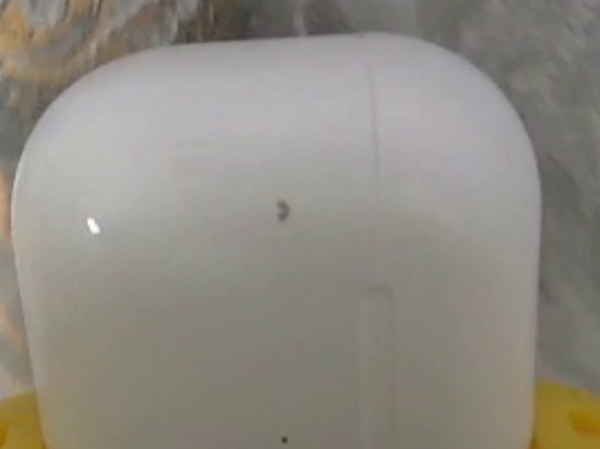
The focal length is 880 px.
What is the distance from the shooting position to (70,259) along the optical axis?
0.227 feet

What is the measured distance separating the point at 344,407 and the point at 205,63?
30mm

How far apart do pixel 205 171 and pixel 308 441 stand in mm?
23

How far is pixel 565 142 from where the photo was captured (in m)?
0.10

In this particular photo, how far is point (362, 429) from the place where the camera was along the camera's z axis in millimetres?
72

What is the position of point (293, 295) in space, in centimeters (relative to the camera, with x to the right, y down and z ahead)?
(-0.1, 0.5, 6.8)

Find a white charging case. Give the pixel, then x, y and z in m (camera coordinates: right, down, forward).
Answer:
[277, 304], at (-0.002, 0.006, 0.069)

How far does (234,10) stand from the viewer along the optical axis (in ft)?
0.30

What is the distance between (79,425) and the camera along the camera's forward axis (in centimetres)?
7.5

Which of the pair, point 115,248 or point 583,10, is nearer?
point 115,248

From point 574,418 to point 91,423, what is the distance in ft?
0.15

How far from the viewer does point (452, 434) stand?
0.241 ft

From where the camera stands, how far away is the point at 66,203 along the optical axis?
0.225 feet

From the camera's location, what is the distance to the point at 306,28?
0.09 meters

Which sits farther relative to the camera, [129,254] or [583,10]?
[583,10]

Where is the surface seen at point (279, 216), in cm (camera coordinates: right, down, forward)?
(-0.2, -0.1, 6.7)

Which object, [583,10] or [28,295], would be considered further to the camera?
[583,10]

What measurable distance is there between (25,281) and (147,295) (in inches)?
0.49
